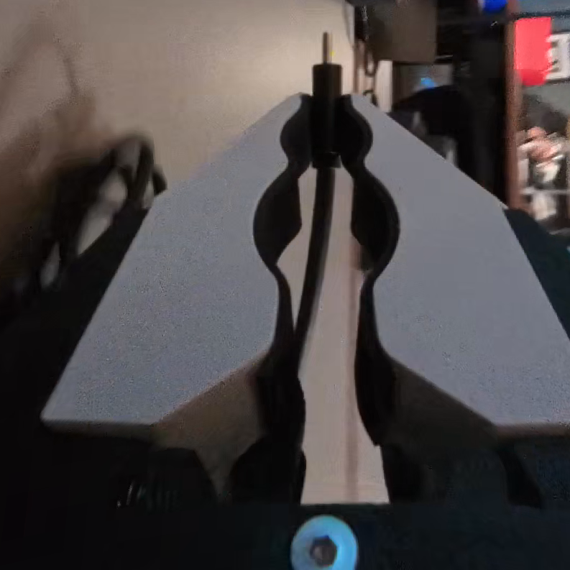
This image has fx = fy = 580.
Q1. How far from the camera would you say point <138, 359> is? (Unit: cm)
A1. About 7.7 cm

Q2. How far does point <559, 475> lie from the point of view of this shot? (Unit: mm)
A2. About 64 mm

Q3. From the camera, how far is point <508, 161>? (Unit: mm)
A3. About 1617 mm

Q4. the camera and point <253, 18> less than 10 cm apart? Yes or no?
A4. No

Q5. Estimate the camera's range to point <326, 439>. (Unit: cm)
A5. About 49.6 cm

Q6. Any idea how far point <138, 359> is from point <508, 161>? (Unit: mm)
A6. About 1727 mm

